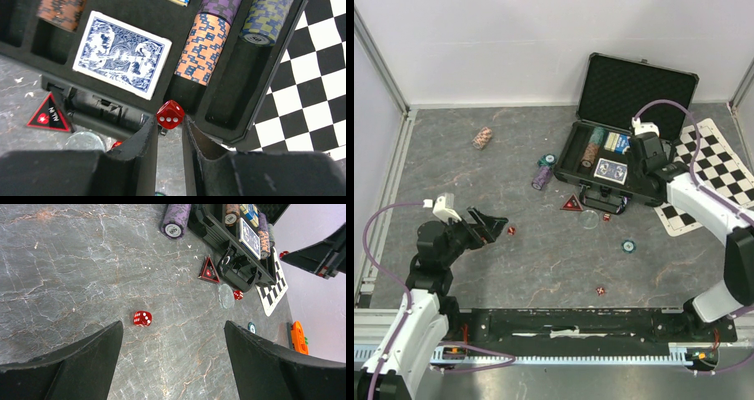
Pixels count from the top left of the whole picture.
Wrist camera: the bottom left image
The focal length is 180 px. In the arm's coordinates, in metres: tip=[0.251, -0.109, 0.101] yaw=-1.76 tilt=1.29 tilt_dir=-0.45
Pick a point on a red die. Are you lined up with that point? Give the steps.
Red die: pixel (143, 319)
Going straight down, the gripper lands at: (123, 335)
Offset right in the picture ≈ 0.017 m
Offset up in the picture ≈ 0.021 m
Picture right, in the arm's axes = (cos(yaw), sin(yaw)) = (cos(-1.76), sin(-1.76)) = (-0.188, -0.982)
Picture up, in the arm's axes = (-sin(yaw), cos(yaw)) = (0.982, -0.188)
Move = offset right * picture right + offset up * picture up = 0.017 * (-0.188, -0.982) + 0.021 * (0.982, -0.188) = (0.017, -0.021) m
Goal = tip + move = (0.251, -0.109) + (0.017, -0.021) = (0.268, -0.130) m
Distance to move = sqrt(0.017^2 + (-0.021)^2) = 0.027 m
Lined up (within 0.02 m)? 0.027 >= 0.02, so no
